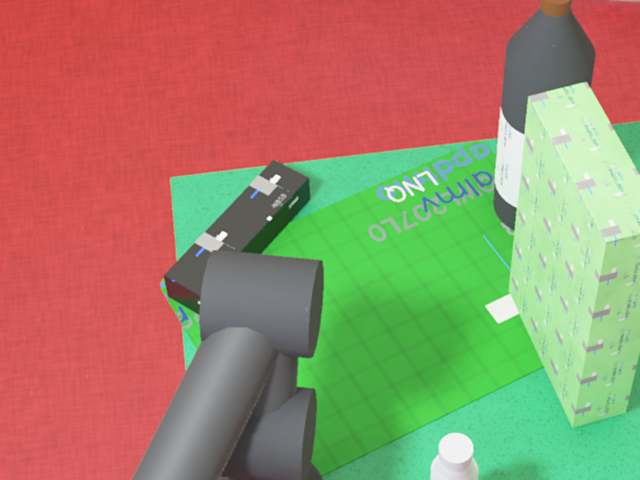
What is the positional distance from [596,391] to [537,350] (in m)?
0.110

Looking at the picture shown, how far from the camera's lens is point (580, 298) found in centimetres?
133.2

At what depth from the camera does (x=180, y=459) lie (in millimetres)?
1204

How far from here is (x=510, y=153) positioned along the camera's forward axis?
1.531 meters

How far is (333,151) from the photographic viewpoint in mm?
2807

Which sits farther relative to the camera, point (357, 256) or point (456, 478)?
point (357, 256)

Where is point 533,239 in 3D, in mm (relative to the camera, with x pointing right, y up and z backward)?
(206, 0, -1430)

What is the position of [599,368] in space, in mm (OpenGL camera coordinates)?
(261, -120, -1386)

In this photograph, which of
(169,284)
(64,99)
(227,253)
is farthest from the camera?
(64,99)

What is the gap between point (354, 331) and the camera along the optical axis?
5.061 feet

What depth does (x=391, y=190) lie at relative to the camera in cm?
165.9

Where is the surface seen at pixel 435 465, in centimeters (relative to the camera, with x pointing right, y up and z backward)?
(10.3, -20.2, -132.4)

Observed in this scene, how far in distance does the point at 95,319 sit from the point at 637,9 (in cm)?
127.5

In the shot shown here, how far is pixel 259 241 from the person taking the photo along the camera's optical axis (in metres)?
1.592

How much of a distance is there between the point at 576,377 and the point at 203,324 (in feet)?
1.268

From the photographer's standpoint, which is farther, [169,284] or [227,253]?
[169,284]

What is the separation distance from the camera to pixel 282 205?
5.252ft

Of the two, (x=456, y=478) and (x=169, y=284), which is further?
(x=169, y=284)

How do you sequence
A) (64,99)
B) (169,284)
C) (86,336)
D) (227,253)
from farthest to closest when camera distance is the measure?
(64,99), (86,336), (169,284), (227,253)

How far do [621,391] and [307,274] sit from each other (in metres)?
0.383

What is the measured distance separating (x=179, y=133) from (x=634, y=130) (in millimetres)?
1314

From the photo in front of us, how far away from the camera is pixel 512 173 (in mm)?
1550

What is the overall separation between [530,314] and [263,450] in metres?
0.377
